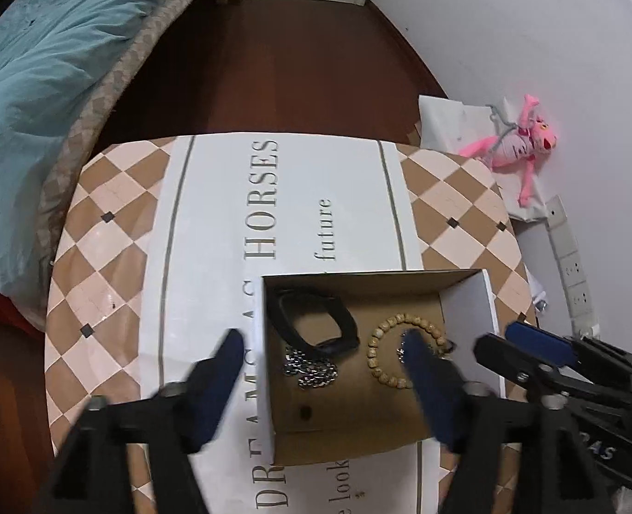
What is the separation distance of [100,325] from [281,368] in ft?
0.57

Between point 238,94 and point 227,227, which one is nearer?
point 227,227

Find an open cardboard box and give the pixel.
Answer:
[473,309]

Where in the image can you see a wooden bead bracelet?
[378, 355]

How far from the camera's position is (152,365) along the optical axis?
201 mm

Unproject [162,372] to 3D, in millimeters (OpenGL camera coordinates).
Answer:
(-131, -98, -201)

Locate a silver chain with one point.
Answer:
(313, 366)

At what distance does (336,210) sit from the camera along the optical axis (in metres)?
0.28

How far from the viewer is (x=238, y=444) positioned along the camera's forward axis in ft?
0.62

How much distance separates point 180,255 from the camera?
240 mm

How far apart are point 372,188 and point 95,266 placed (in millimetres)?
305

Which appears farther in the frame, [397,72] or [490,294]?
[397,72]

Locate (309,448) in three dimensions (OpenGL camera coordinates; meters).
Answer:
(-0.005, -0.131, -0.162)

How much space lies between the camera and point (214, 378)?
8.3 centimetres

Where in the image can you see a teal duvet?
[20, 82]

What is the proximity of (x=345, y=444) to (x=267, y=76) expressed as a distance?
1.24 metres

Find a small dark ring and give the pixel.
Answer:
(304, 413)

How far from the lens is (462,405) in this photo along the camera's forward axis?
6.9 cm

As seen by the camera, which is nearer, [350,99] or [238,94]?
[238,94]

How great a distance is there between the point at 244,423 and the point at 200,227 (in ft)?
0.59

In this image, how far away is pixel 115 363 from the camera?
0.19 meters

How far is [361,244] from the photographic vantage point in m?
0.27

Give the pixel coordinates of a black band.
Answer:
(316, 320)
